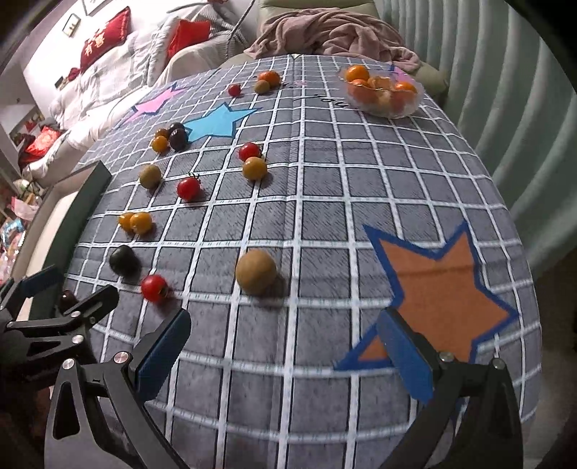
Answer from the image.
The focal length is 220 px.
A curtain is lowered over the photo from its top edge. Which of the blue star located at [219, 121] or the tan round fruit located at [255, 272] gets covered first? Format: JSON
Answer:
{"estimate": "the blue star"}
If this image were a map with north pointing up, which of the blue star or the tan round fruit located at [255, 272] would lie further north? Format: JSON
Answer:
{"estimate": "the blue star"}
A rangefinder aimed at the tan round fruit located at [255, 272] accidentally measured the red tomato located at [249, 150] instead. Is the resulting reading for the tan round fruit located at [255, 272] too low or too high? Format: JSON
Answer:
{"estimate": "too high"}
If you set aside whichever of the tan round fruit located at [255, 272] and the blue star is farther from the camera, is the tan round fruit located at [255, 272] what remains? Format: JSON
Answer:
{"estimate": "yes"}
